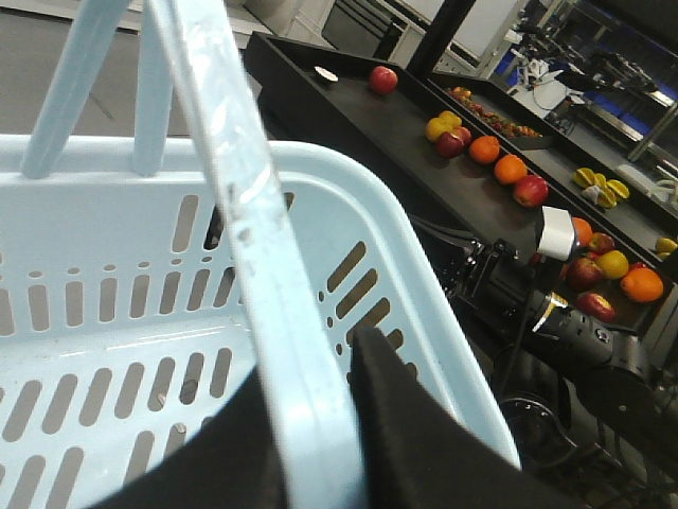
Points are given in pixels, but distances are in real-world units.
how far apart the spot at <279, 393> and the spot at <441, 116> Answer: Around 173.8 centimeters
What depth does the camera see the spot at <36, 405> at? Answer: Around 27.3 centimeters
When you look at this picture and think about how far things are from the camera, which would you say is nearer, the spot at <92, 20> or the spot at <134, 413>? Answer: The spot at <92, 20>
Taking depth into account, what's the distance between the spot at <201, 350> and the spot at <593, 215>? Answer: Around 159.7 centimeters
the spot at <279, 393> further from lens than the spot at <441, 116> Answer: No
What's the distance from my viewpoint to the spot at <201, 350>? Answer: Around 32.6 centimeters
